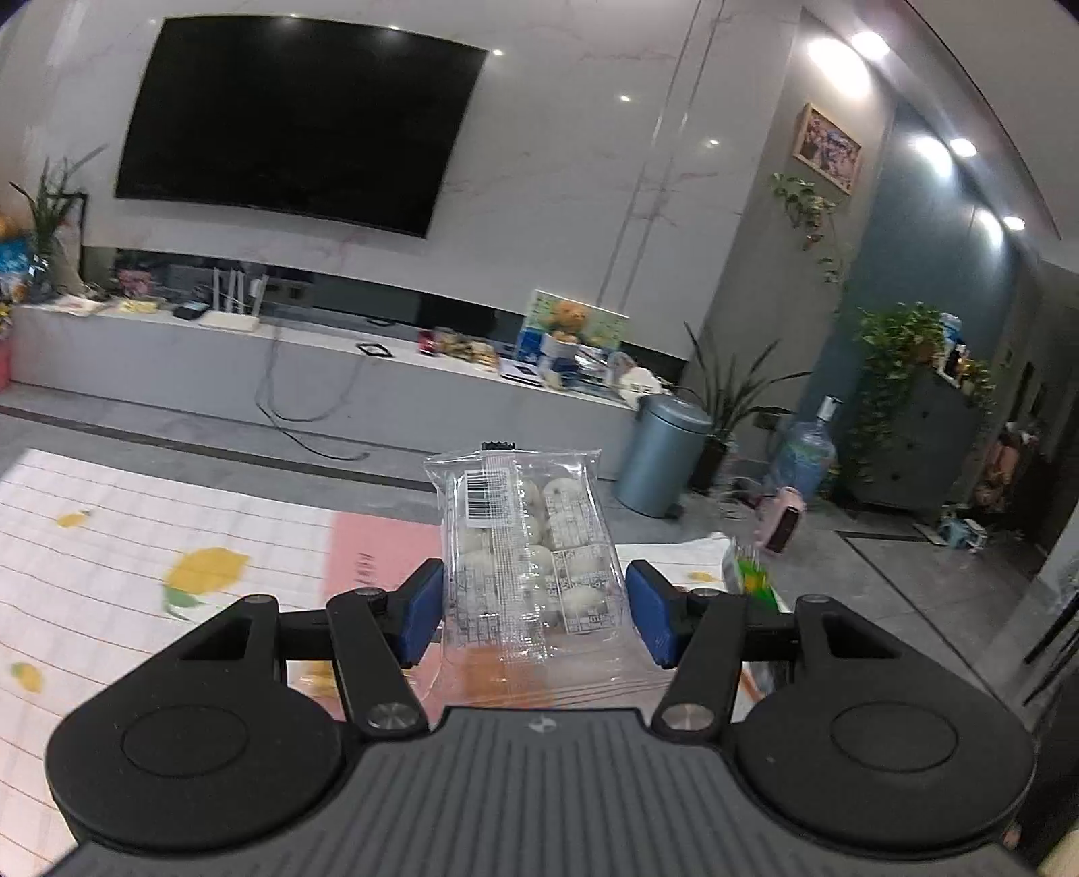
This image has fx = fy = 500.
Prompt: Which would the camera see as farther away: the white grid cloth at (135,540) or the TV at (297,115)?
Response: TV

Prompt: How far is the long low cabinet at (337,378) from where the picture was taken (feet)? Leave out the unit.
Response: 5

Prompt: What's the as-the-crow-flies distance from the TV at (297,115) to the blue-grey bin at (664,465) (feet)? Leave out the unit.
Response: 6

